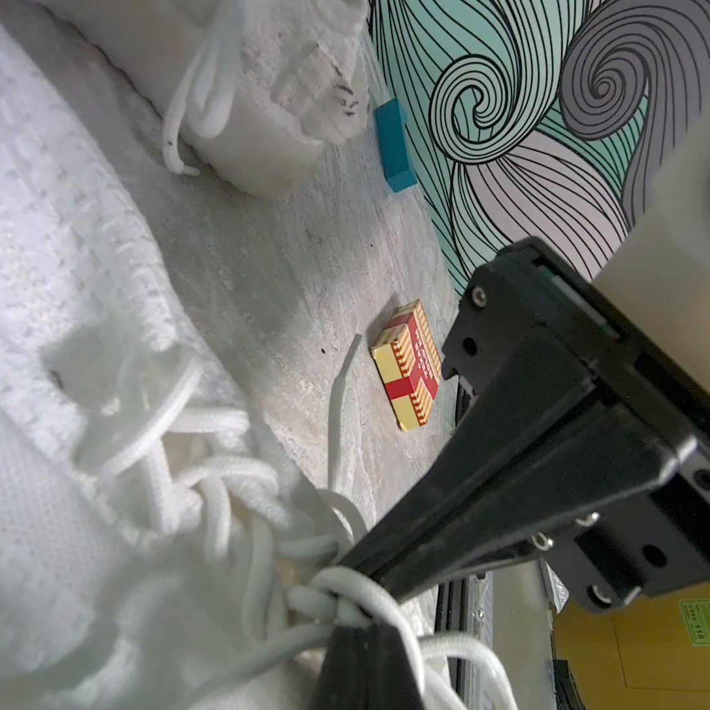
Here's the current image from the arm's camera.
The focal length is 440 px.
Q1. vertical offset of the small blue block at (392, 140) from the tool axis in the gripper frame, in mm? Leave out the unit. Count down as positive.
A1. -106

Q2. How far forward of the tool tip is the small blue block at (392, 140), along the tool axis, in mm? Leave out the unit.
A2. 430

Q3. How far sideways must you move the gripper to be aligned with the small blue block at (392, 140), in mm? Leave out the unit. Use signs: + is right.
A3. 28

